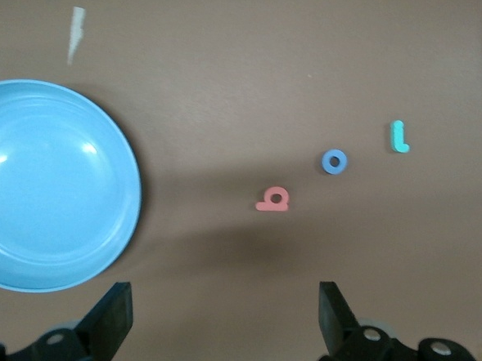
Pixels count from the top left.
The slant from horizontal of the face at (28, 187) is 1°.
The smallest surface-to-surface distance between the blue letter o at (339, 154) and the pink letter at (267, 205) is 4.4 cm.
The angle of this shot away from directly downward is 8°.
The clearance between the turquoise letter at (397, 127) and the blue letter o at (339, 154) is 4.9 cm.
